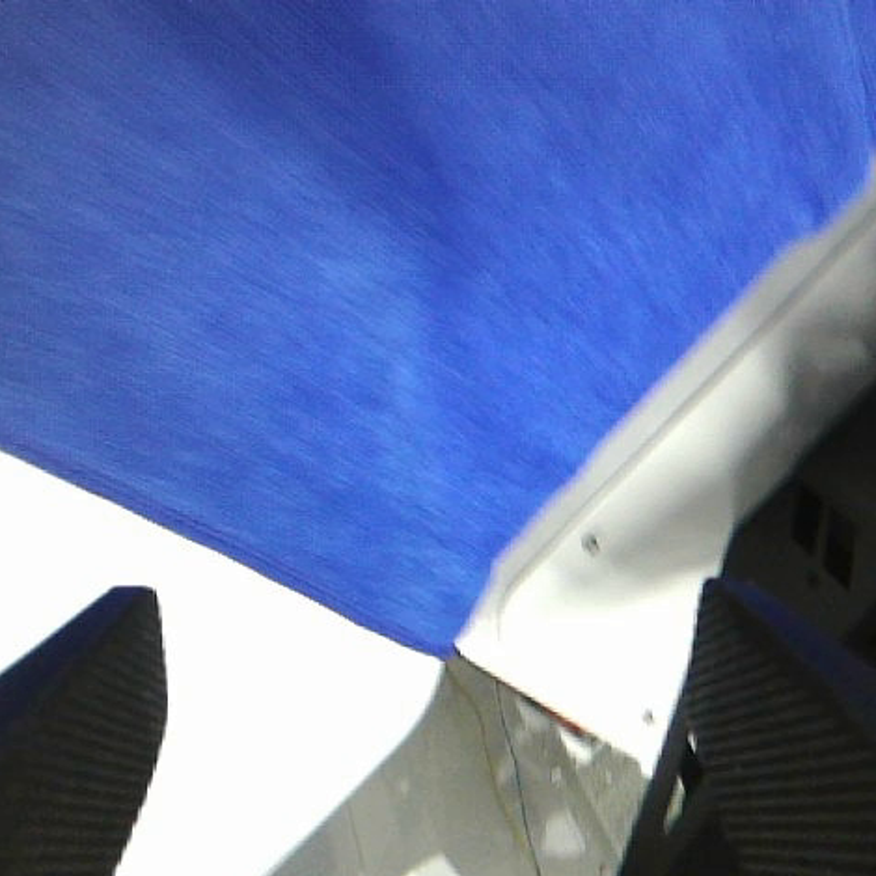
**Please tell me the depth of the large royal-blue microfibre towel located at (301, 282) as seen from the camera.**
0.190m

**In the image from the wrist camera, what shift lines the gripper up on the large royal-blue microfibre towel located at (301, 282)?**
left: 0.025m, then up: 0.029m

